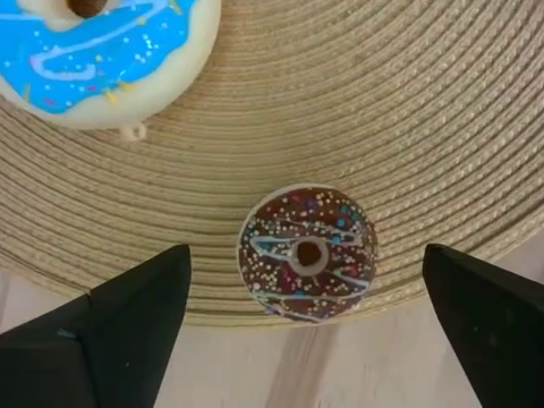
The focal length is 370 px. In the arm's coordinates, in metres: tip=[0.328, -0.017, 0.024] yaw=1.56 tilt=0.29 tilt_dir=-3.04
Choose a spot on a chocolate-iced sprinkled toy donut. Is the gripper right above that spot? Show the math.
Chocolate-iced sprinkled toy donut: pixel (307, 241)
Where the gripper would land: (315, 257)
Error right in the picture ≈ -0.002 m
Error up in the picture ≈ 0.005 m
Picture right, in the arm's axes = (cos(yaw), sin(yaw)) = (cos(1.56), sin(1.56)) = (0.011, 1.000)
Picture up, in the arm's axes = (-sin(yaw), cos(yaw)) = (-1.000, 0.011)
Move = error right × picture right + error up × picture up = -0.002 × (0.011, 1.000) + 0.005 × (-1.000, 0.011) = (-0.005, -0.002) m
Goal = tip + move = (0.328, -0.017) + (-0.005, -0.002) = (0.323, -0.019) m
Distance to move = √((-0.005)² + (-0.002)²) = 0.005 m
Lined up (within 0.02 m)? 0.005 < 0.02, so yes
